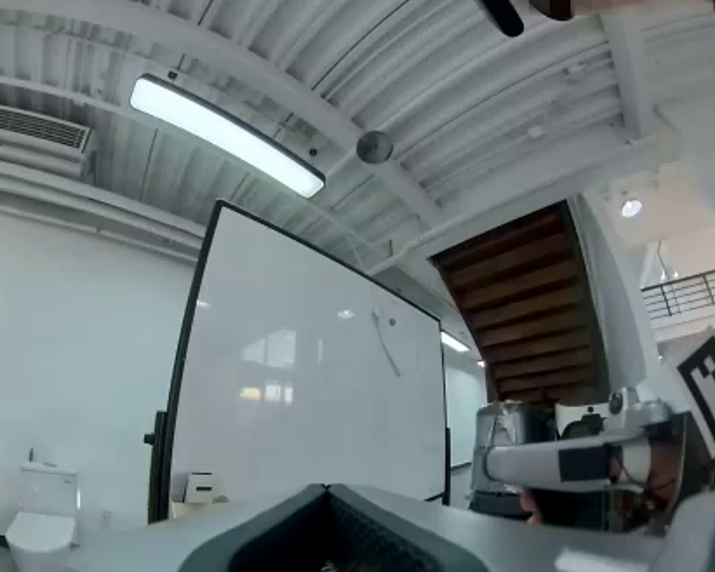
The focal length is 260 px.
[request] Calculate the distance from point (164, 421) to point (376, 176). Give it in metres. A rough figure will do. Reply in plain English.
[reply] Just about 1.8 m.
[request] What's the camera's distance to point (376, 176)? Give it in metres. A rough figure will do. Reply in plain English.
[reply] It's about 1.8 m away.
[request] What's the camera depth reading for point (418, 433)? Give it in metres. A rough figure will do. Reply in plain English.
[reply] Approximately 1.0 m.
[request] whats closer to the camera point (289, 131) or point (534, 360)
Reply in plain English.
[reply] Point (289, 131) is nearer.
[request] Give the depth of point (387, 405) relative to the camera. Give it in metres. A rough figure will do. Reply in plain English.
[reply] About 0.9 m.
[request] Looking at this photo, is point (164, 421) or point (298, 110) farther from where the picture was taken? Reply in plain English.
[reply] Point (298, 110) sits farther back.
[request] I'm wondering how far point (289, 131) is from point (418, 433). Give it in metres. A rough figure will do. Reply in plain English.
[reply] Around 1.8 m.
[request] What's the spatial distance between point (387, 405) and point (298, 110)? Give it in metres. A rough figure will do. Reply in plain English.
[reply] Just about 1.5 m.
